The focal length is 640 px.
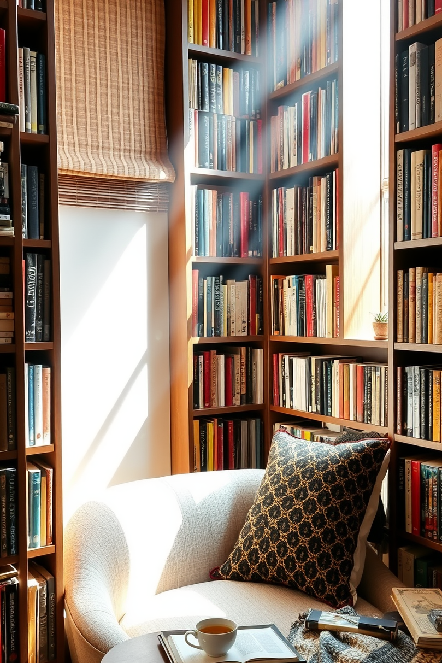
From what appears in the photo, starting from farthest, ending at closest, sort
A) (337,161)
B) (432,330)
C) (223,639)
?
(337,161), (432,330), (223,639)

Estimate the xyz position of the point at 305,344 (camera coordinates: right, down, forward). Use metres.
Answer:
(0.36, 0.06, 2.71)

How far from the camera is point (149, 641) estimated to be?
145 cm

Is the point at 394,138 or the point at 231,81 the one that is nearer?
the point at 394,138

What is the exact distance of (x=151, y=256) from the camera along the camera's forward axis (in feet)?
8.49

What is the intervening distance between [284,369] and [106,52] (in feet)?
4.57

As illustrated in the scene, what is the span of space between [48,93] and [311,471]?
1.37 metres

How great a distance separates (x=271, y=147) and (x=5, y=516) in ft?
5.74

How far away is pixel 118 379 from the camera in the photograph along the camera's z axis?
8.19 feet

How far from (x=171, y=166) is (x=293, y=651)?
181 cm

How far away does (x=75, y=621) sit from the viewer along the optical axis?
5.36ft

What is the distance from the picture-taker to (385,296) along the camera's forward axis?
240 cm

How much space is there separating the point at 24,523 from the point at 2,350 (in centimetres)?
49

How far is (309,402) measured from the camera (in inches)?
96.7

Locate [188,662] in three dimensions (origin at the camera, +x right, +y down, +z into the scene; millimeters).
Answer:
(-66, 681, 1306)

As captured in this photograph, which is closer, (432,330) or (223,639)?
(223,639)

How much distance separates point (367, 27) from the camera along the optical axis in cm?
234

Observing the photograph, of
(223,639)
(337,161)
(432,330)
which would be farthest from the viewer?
(337,161)

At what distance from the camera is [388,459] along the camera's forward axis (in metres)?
1.97

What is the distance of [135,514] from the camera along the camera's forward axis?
202 centimetres

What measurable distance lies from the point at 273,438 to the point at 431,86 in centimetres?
121

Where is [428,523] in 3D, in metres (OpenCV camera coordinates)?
(0.63, 0.58, 1.93)

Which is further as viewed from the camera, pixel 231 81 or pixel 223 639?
pixel 231 81
